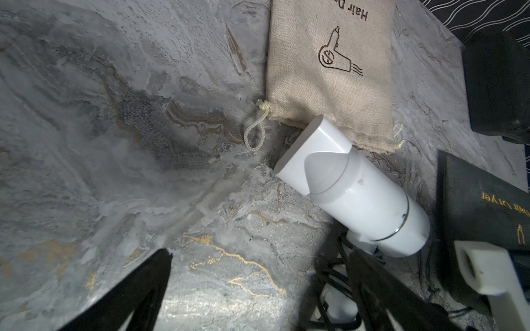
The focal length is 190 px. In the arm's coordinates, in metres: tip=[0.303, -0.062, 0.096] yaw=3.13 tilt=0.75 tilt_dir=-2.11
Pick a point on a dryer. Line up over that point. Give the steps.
Dryer: pixel (352, 195)
Going straight down, the gripper lands at: (222, 229)
Error right in the picture ≈ 0.099 m
Error up in the picture ≈ 0.029 m
Picture right, in the arm's axes = (cos(yaw), sin(yaw)) = (cos(3.13), sin(3.13)) = (-1.000, 0.012)
Picture up, in the arm's axes = (-sin(yaw), cos(yaw)) = (-0.012, -1.000)
Move = error right · picture right + error up · picture up = 0.099 · (-1.000, 0.012) + 0.029 · (-0.012, -1.000) = (-0.099, -0.028) m
New position = tip + move = (0.303, -0.062) + (-0.099, -0.028) = (0.204, -0.090) m
Distance to move = √((-0.099)² + (-0.028)²) = 0.103 m
Lined up before the move (within 0.02 m)? 0.103 ≥ 0.02, so no
